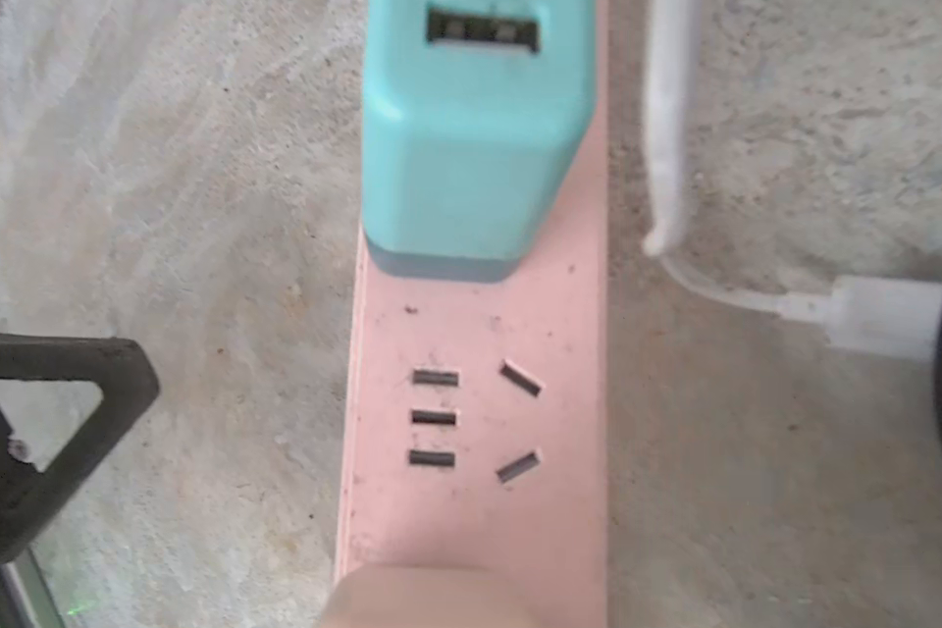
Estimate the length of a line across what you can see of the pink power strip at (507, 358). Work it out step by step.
Real size: about 4.2 cm
Edge pixels: (351, 358), (605, 359)
Size in the image = sqrt((605 - 351)^2 + (359 - 358)^2) = 254 px
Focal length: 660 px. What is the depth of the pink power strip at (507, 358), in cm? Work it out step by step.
Depth = focal length * real size / size in the image = 660 * 4.2 / 254 = 10.9 cm
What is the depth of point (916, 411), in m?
0.12
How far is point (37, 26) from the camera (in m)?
0.35
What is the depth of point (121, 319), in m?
0.29
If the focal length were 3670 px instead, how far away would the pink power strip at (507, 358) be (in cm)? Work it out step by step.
Depth = focal length * real size / size in the image = 3670 * 4.2 / 254 = 60.7 cm
